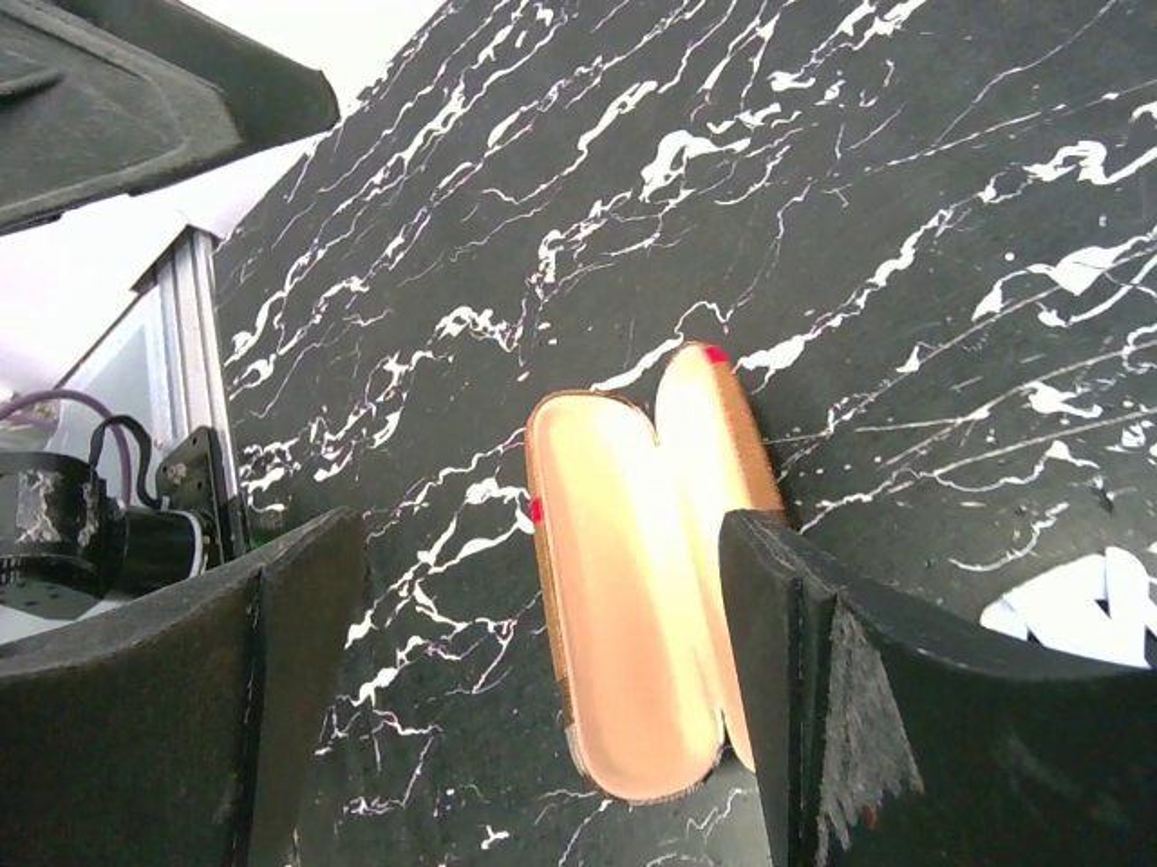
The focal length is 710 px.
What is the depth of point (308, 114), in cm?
20.6
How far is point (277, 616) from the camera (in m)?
0.100
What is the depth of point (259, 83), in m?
0.202
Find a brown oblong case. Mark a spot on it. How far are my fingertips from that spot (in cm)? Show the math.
Where the fingertips would meet: pixel (540, 520), depth ≈ 14.9 cm
Brown oblong case: pixel (633, 495), depth ≈ 30.8 cm
Ahead = object depth - fingertip depth = 30.8 - 14.9 = 15.9 cm
Right of the fingertips ≈ 3.1 cm
Down from the fingertips ≈ 0.7 cm
Straight-line distance = sqrt(ahead^2 + right^2 + down^2) = sqrt(15.9^2 + 3.1^2 + 0.7^2) = 16.2 cm
